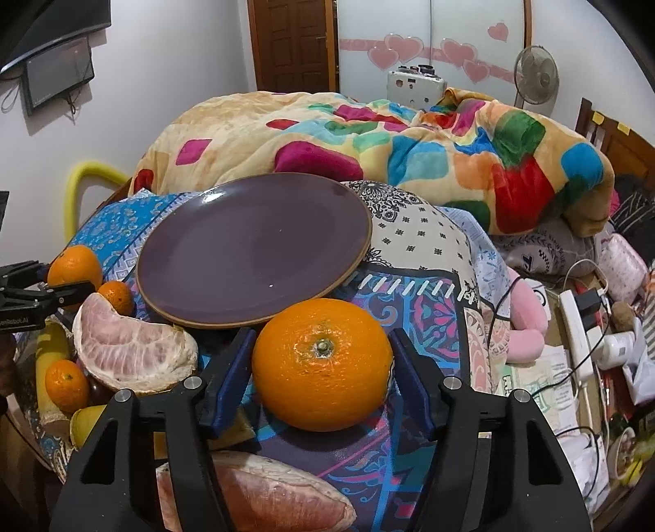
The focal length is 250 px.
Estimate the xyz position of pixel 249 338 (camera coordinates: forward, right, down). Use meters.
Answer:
(0.104, -0.031, 0.029)

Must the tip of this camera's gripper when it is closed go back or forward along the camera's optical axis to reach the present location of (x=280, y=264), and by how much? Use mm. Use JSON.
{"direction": "forward", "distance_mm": 51}

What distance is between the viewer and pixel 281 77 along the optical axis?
6.569ft

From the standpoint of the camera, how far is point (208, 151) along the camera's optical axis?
1.578ft

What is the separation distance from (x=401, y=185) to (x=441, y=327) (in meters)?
0.34

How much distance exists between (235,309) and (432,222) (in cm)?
17.4

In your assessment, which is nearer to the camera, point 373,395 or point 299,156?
point 373,395

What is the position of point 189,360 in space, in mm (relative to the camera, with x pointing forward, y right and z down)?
(117, -70, 48)

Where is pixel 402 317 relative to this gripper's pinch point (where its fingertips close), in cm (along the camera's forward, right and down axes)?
(1.8, 4.9, -0.8)

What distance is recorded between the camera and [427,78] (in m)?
1.09

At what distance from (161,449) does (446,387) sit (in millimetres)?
123

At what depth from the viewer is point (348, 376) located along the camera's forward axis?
0.09m

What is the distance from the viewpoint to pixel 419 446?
0.310 feet

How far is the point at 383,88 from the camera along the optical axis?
4.861ft

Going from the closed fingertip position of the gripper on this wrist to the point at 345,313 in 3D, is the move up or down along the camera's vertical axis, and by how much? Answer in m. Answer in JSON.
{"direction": "up", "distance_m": 0.019}

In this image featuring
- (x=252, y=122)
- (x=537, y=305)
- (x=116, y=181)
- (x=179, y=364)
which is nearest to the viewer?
(x=179, y=364)

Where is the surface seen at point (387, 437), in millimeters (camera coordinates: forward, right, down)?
(101, 33, 81)

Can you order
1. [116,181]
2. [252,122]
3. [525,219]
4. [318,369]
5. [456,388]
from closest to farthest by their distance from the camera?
1. [456,388]
2. [318,369]
3. [525,219]
4. [252,122]
5. [116,181]

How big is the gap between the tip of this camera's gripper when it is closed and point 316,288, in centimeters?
3.1

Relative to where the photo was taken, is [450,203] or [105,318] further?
[450,203]

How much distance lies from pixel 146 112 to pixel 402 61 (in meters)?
1.76

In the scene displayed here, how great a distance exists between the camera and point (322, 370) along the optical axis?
8.7 cm

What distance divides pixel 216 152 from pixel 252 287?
0.45 metres

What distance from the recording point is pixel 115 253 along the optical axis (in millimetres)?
219

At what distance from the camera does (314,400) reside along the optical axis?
0.275ft

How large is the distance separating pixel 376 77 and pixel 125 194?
5.846 feet
